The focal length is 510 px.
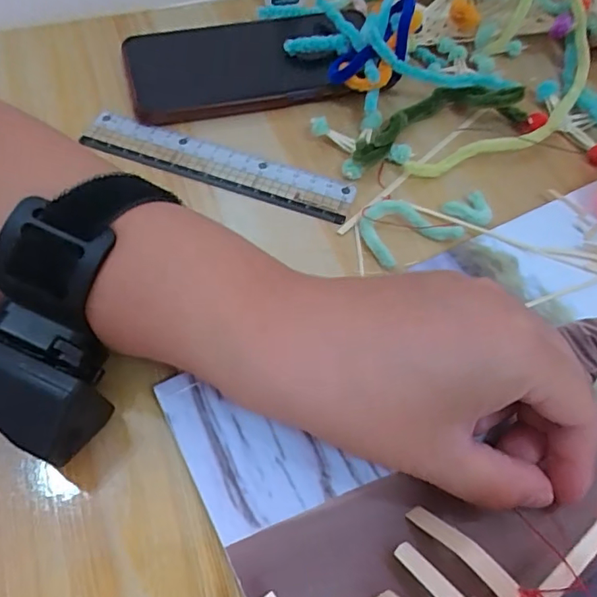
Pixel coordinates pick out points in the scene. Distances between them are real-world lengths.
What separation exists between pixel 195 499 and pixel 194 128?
0.697ft

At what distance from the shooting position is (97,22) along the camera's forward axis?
34.7 centimetres

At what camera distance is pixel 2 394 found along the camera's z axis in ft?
0.598

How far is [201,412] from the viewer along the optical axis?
20.6cm

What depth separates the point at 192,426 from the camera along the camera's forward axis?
0.204 meters

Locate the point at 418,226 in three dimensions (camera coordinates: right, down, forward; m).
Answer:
(0.063, -0.038, 0.268)

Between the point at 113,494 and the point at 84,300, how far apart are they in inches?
3.08

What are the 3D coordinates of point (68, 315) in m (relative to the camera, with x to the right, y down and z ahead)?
(-0.082, 0.006, 0.181)

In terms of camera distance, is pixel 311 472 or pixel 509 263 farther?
pixel 509 263

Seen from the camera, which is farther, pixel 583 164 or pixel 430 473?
pixel 583 164

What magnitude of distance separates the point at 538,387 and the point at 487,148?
0.606 feet

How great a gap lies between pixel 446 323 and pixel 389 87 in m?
0.221

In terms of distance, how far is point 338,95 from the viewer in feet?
1.038

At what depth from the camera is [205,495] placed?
19.1 cm

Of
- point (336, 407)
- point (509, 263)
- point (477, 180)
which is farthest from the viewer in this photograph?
point (477, 180)

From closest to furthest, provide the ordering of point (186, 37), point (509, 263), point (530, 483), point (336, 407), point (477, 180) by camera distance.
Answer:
1. point (336, 407)
2. point (530, 483)
3. point (509, 263)
4. point (477, 180)
5. point (186, 37)

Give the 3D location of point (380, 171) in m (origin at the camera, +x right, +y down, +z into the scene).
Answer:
(0.047, -0.073, 0.292)

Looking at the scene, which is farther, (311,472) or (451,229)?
(451,229)

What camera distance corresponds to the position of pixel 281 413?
17.1 cm

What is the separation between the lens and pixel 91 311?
175mm

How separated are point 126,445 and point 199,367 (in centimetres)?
6.0

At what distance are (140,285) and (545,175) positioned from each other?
252mm

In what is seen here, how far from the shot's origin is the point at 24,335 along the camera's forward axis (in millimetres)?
188
